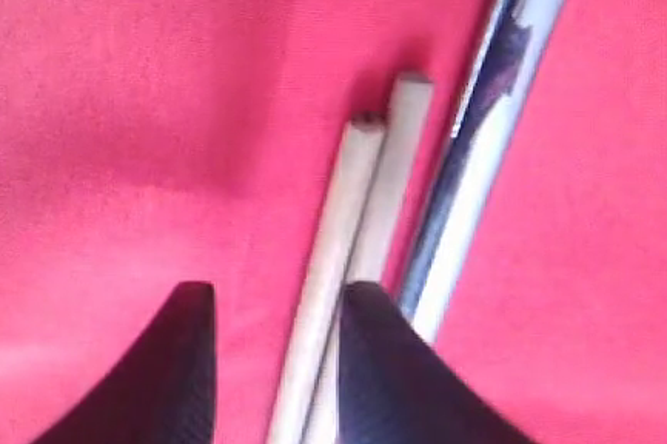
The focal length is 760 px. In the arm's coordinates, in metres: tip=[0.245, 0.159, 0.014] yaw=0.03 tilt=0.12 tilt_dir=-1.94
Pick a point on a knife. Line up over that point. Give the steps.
Knife: pixel (510, 50)
Where the gripper would land: (287, 259)
Error right in the image ≈ 0.033 m
Error up in the image ≈ 0.043 m
Image right, in the arm's axes = (cos(yaw), sin(yaw)) = (cos(0.03), sin(0.03)) = (1.000, 0.030)
Image up, in the arm's axes = (-sin(yaw), cos(yaw)) = (-0.030, 1.000)
Move = error right × image right + error up × image up = 0.033 × (1.000, 0.030) + 0.043 × (-0.030, 1.000) = (0.032, 0.044) m
New position = tip + move = (0.245, 0.159) + (0.032, 0.044) = (0.277, 0.203) m
Distance to move = √(0.032² + 0.044²) = 0.054 m
Lined up before the move (within 0.02 m)? 0.054 ≥ 0.02, so no
